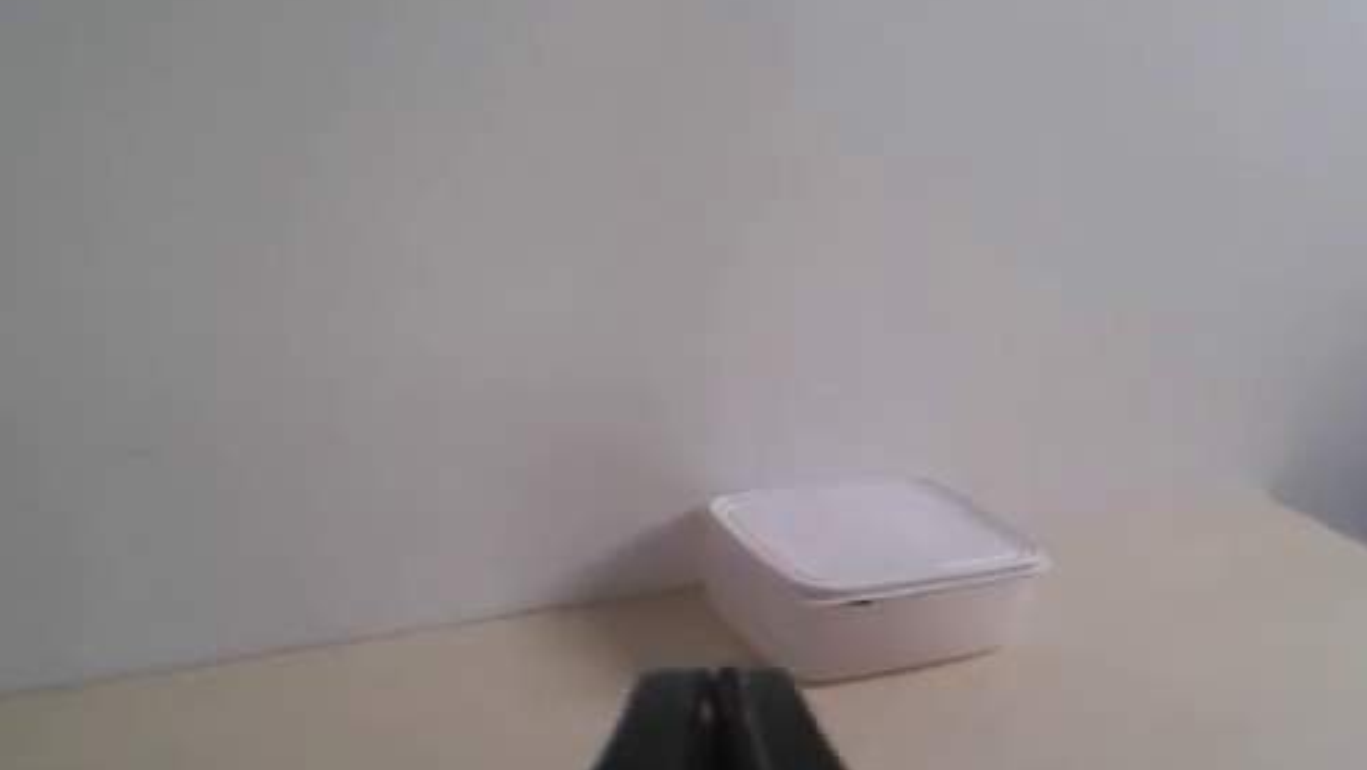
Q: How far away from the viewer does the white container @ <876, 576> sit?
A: Depth: 0.761 m.
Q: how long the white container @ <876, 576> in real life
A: 0.201 m or so.
